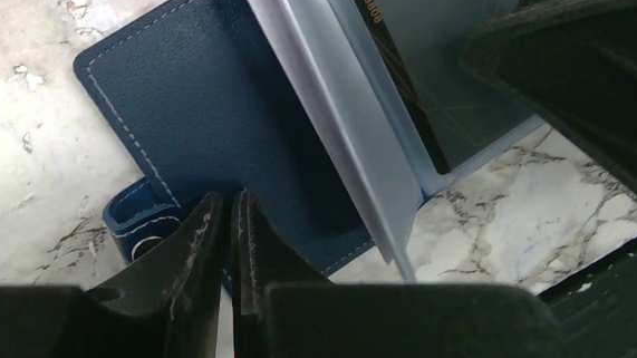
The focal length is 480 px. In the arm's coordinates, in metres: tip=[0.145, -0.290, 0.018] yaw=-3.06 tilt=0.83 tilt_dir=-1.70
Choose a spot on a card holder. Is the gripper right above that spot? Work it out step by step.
Card holder: at (182, 76)
Where the gripper would land: (225, 198)
Error right in the image: about -0.014 m
Error up in the image: about 0.039 m
Image right, in the arm's axes = (cos(yaw), sin(yaw)) = (cos(-3.06), sin(-3.06)) = (-0.997, -0.082)
Image up, in the arm's axes = (-sin(yaw), cos(yaw)) = (0.082, -0.997)
Move = error right * image right + error up * image up = -0.014 * (-0.997, -0.082) + 0.039 * (0.082, -0.997) = (0.017, -0.038) m
Goal = tip + move = (0.145, -0.290) + (0.017, -0.038) = (0.162, -0.328) m
Length of the move = sqrt(0.017^2 + (-0.038)^2) = 0.042 m
Lined up (within 0.02 m)? 0.042 >= 0.02, so no
